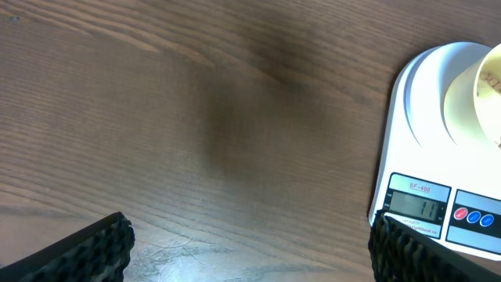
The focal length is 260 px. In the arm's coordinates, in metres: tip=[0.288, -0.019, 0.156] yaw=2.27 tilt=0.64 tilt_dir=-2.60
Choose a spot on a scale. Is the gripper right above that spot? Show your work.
Scale: pixel (437, 193)
Spot straight below the gripper: (232, 203)
Gap right in the image ≈ 0.208 m
Gap up in the image ≈ 0.012 m
Image right, in the arm's axes = (cos(yaw), sin(yaw)) = (cos(2.27), sin(2.27)) = (-0.644, 0.765)
Image up, in the arm's axes = (-sin(yaw), cos(yaw)) = (-0.765, -0.644)
Move = gap right × image right + gap up × image up = 0.208 × (-0.644, 0.765) + 0.012 × (-0.765, -0.644) = (-0.143, 0.151) m
Goal = tip + move = (0.288, -0.019) + (-0.143, 0.151) = (0.145, 0.132) m
Length of the move = √((-0.143)² + 0.151²) = 0.208 m
Lined up (within 0.02 m)? 0.208 ≥ 0.02, so no
